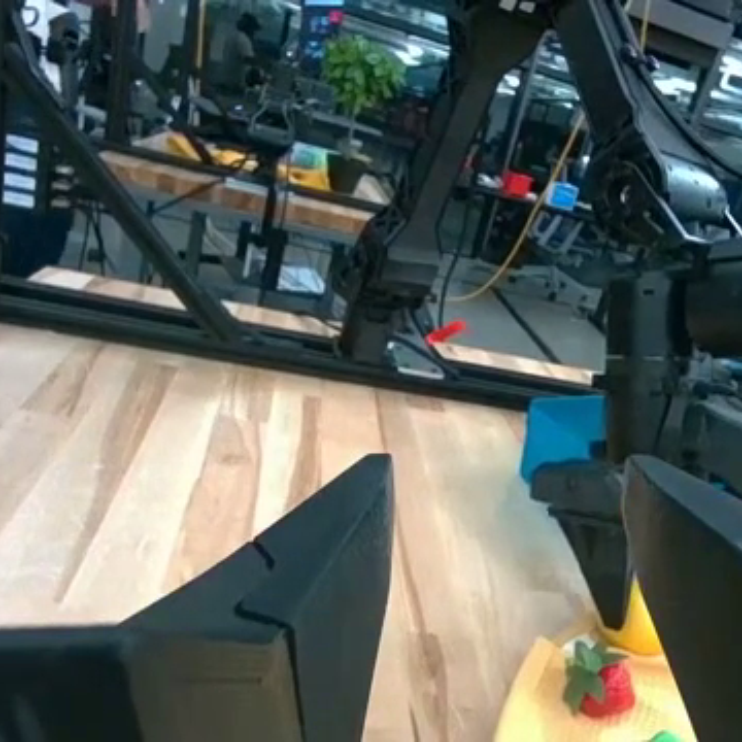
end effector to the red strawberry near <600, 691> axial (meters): 0.16
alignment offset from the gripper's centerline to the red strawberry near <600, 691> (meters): right 0.06, down 0.22
